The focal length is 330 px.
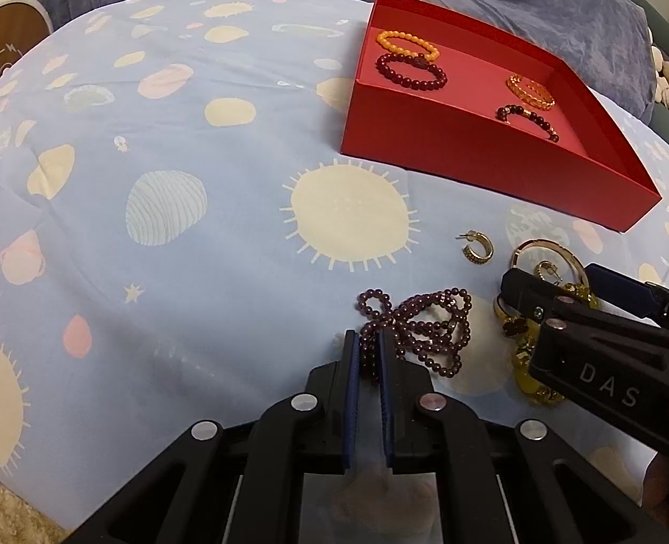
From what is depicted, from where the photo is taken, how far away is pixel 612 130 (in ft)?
0.647

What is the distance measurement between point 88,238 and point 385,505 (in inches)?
7.01

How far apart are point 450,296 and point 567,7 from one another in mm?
1408

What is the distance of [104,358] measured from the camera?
10.9 cm

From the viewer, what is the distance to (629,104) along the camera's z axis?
2.248 feet

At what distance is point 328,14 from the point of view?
29.9 cm

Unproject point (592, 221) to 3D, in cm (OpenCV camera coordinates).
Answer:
(19.3, -3.6, 18.8)

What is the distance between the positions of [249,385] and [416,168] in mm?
145

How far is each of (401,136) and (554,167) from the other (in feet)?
0.316

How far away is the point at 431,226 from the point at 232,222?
100 mm

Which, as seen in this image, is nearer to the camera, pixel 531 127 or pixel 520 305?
pixel 520 305

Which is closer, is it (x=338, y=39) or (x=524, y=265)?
(x=524, y=265)

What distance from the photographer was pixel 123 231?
0.136m

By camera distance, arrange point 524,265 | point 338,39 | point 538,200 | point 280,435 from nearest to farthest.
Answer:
point 280,435, point 524,265, point 538,200, point 338,39

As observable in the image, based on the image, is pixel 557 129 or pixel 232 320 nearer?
pixel 232 320

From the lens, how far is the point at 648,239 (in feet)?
0.650

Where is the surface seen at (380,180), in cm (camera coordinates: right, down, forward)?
(2.5, -5.0, 17.3)

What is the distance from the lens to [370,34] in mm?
274

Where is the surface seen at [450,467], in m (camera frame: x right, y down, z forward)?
(0.022, 0.040, 0.054)

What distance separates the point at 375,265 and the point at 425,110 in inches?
3.19

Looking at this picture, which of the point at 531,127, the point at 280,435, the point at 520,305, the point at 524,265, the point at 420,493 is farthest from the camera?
the point at 531,127

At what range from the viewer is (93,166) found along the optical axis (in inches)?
5.93

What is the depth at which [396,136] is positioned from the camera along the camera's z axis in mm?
161
